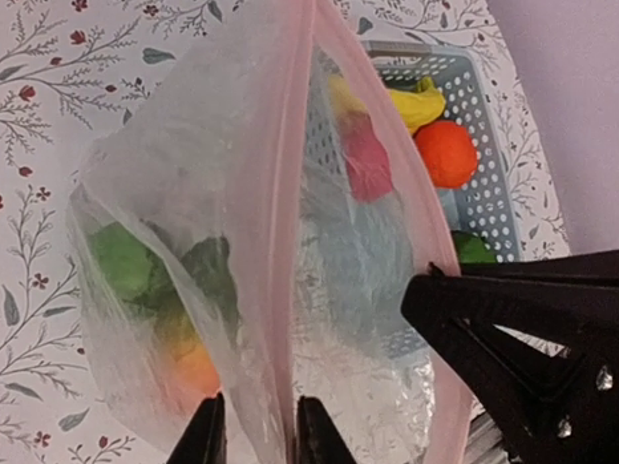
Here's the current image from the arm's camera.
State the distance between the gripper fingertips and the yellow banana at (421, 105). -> 39.8 centimetres
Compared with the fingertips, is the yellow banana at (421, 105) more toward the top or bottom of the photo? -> top
